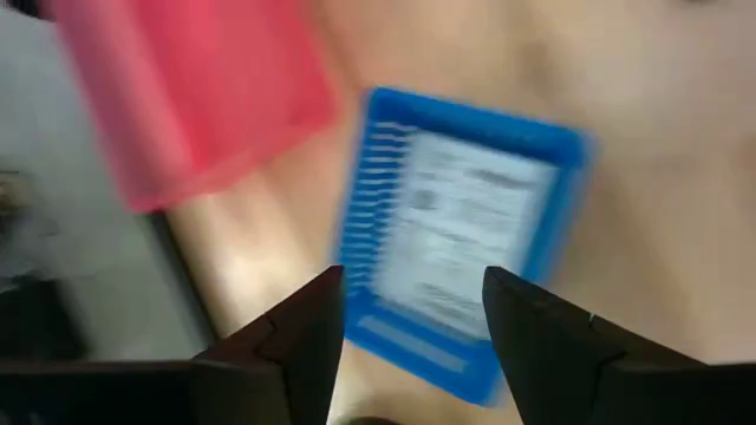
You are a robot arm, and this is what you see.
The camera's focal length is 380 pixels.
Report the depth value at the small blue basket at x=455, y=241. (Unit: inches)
8.7 in.
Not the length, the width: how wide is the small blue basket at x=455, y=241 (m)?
0.121 m.
